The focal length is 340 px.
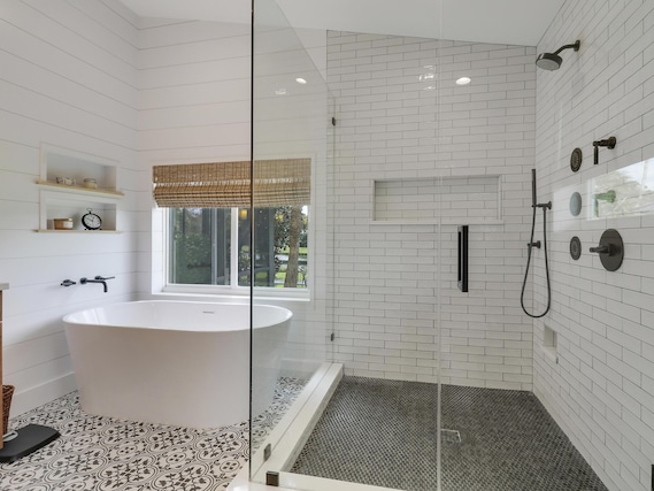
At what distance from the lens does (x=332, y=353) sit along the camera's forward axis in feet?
8.57

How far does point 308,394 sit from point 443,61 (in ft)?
8.05

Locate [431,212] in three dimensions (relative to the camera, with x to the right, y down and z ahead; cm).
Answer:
(74, -23, 238)

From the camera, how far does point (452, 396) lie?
211 cm

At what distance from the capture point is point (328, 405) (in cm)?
231

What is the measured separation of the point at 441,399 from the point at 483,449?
338 millimetres

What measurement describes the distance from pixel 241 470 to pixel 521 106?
2.72 meters

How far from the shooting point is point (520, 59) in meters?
2.12

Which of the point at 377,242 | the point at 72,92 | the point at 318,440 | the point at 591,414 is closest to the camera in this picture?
the point at 591,414

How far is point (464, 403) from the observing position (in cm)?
208

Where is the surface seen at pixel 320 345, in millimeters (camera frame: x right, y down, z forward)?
(-45, 737, 2520)

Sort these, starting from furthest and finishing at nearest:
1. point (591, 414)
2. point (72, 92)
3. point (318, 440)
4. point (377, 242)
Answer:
point (72, 92), point (377, 242), point (318, 440), point (591, 414)

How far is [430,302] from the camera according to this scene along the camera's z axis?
2384 millimetres

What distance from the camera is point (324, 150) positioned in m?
2.59

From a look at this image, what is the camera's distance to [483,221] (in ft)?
7.22

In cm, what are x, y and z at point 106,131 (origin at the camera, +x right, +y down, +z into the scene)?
(-208, -108, 334)

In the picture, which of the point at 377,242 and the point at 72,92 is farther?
the point at 72,92

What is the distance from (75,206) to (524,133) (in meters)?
3.68

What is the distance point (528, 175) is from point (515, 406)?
1.43 metres

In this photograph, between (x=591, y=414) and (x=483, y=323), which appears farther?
(x=483, y=323)

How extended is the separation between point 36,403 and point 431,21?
4101mm

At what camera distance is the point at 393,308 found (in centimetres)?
252

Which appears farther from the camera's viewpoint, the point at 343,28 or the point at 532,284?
the point at 343,28
